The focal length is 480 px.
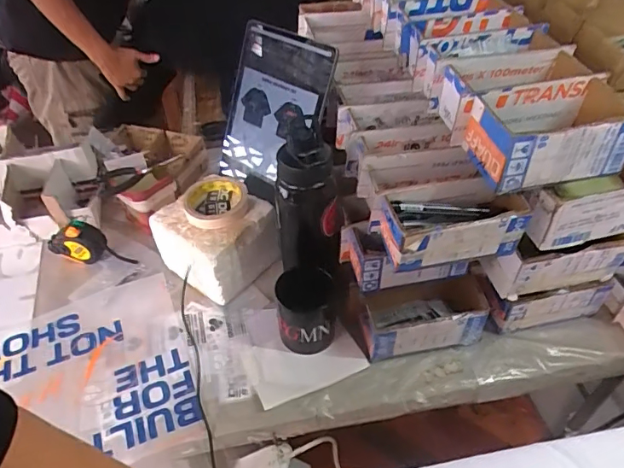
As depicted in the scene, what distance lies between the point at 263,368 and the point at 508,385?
329 millimetres

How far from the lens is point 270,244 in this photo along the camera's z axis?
75.8 centimetres

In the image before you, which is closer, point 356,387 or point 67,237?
point 356,387

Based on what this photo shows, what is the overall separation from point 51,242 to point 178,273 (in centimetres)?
23.5

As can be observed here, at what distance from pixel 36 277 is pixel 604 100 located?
879 millimetres

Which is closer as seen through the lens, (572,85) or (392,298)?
(572,85)

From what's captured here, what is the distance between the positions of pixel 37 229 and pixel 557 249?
31.23 inches

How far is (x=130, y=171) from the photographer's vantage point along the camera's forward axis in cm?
81.0

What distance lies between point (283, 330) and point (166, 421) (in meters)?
0.18

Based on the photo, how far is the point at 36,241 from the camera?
2.691 ft

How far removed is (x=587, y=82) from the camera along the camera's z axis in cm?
56.6

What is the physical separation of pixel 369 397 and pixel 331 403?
2.00 inches

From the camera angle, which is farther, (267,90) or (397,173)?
(267,90)

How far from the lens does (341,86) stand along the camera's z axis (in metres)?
0.74

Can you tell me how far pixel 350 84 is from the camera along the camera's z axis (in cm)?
77.3

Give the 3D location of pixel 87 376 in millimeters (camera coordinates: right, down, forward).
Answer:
(-306, 193, 660)

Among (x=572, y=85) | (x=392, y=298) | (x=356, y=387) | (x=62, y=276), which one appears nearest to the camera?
(x=572, y=85)

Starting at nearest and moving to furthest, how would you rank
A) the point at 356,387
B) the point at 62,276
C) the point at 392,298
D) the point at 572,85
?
the point at 572,85, the point at 356,387, the point at 392,298, the point at 62,276

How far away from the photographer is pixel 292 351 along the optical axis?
671 mm

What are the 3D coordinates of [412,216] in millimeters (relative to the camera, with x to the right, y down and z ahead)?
(119, -21, 575)

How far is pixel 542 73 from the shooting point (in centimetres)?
63.2

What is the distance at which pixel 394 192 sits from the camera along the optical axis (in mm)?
543

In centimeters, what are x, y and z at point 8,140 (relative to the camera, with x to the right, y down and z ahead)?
(-56.4, -17.4, 90.3)
